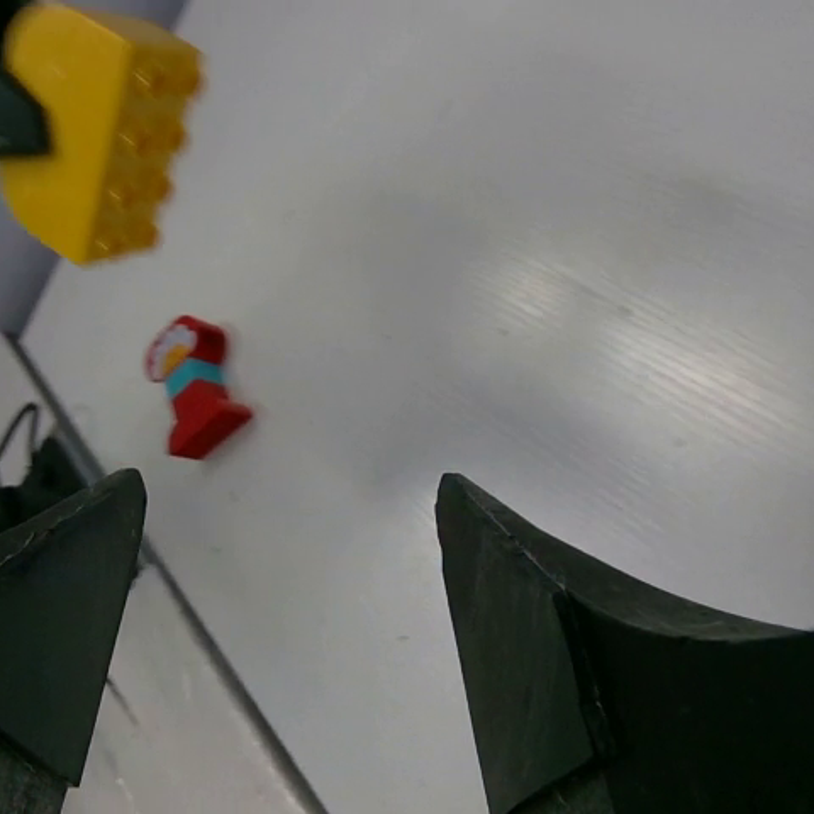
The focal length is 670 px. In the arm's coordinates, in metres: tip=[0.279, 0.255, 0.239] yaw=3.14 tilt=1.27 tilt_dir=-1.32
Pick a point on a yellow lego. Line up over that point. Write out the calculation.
Yellow lego: at (112, 77)
Where the gripper would land: (604, 553)
Gap right in the image ≈ -0.025 m
Gap up in the image ≈ 0.101 m
Image right, in the arm's axes = (cos(yaw), sin(yaw)) = (cos(3.14), sin(3.14)) = (-1.000, 0.002)
Image up, in the arm's axes = (-sin(yaw), cos(yaw)) = (-0.002, -1.000)
Move = gap right × image right + gap up × image up = -0.025 × (-1.000, 0.002) + 0.101 × (-0.002, -1.000) = (0.025, -0.101) m
Target = tip + move = (0.279, 0.255) + (0.025, -0.101) = (0.304, 0.154) m
Distance to move = √(0.025² + (-0.101)²) = 0.104 m
Lined up before the move (within 0.02 m)? 0.104 ≥ 0.02, so no
